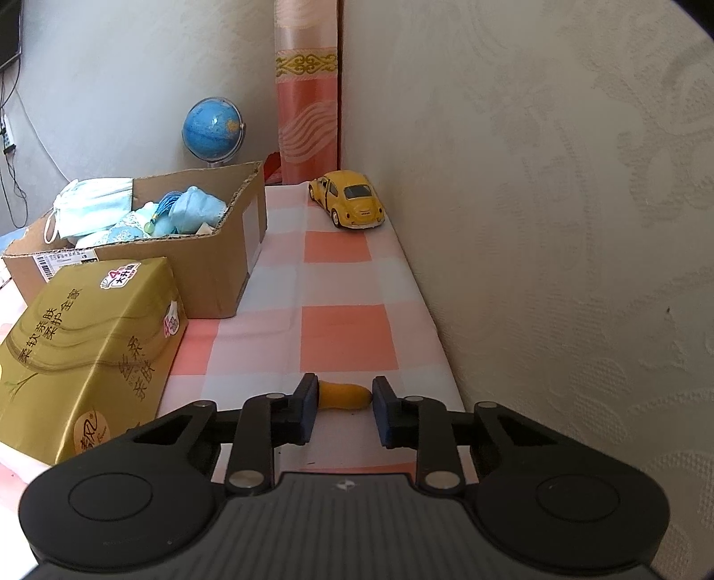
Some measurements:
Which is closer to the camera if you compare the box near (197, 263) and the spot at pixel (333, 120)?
The box near (197, 263)
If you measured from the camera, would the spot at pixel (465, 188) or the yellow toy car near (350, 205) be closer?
The spot at pixel (465, 188)
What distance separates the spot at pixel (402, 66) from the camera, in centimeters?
23.3 cm
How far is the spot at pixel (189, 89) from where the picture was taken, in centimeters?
89.6 cm
